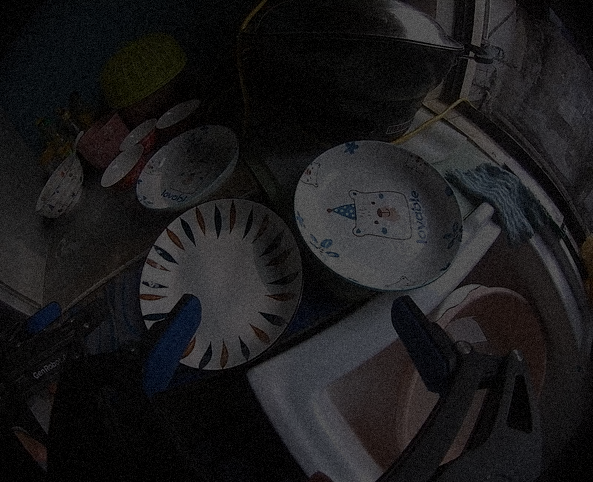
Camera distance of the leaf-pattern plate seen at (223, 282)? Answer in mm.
Roughly 249 mm.
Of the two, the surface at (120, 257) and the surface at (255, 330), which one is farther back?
The surface at (120, 257) is the farther one.
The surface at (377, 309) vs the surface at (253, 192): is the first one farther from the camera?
No.
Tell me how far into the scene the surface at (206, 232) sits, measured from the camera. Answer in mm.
I'd estimate 281 mm.
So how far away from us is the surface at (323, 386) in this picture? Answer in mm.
About 180 mm from the camera.
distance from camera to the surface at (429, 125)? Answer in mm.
Roughly 308 mm.
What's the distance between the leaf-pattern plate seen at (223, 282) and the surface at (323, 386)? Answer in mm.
156 mm or so.
